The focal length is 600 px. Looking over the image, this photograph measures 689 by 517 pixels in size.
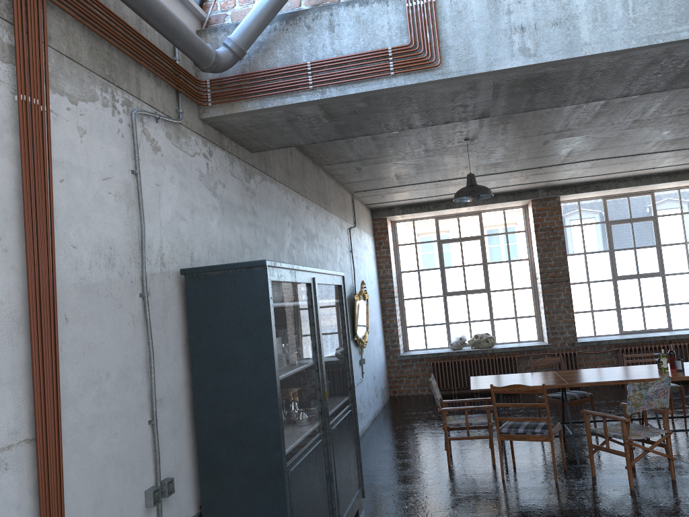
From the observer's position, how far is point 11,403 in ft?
7.63

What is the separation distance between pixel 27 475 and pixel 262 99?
9.33 feet

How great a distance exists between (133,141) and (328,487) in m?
2.90

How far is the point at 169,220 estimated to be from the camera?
3.76 meters

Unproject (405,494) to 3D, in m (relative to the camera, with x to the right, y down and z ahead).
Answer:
(0.62, 2.40, 6.07)

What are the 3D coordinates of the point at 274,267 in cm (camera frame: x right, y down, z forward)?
(-45, 6, 382)

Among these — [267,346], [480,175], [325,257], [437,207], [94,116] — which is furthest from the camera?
[437,207]

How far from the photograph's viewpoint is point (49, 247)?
8.43 ft

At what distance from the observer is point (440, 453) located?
7.53 m

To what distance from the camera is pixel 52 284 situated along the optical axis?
2.58 metres

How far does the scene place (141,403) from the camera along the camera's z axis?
3218 millimetres

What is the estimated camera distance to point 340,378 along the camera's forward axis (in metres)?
5.45

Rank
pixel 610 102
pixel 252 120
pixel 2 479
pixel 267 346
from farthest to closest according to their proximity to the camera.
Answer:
pixel 610 102, pixel 252 120, pixel 267 346, pixel 2 479

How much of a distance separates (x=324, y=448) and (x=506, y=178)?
23.5ft

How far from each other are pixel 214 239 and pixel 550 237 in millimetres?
8962

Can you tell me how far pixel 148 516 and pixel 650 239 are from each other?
11710 millimetres

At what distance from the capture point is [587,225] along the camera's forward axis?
1241 centimetres

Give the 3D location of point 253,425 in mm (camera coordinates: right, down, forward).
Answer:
(-550, 1009, 3600)

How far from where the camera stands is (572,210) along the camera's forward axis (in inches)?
492

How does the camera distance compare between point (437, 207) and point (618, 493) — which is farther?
point (437, 207)

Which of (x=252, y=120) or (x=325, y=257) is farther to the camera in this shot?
(x=325, y=257)

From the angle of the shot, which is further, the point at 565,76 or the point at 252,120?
the point at 252,120

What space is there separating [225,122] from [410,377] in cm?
875
